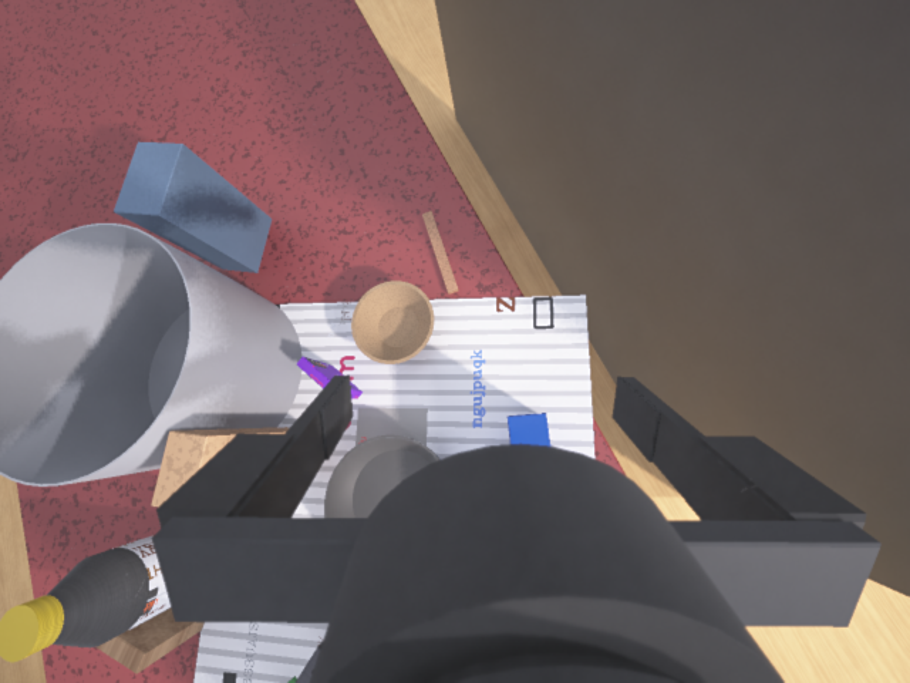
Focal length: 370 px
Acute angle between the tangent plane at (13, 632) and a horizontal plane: 0°
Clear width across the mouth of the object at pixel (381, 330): 74 mm
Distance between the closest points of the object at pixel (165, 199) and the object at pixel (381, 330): 140 mm
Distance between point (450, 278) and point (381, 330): 87 mm
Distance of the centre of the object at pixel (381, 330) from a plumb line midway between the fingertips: 127 mm
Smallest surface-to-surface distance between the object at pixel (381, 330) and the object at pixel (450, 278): 30 mm
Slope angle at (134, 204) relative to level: 0°
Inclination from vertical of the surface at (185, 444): 90°
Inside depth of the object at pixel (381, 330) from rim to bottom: 20 mm
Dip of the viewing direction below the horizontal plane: 76°
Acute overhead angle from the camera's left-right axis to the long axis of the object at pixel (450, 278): 72°
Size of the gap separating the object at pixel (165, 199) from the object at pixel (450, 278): 178 mm
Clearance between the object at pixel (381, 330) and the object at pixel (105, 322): 66 mm
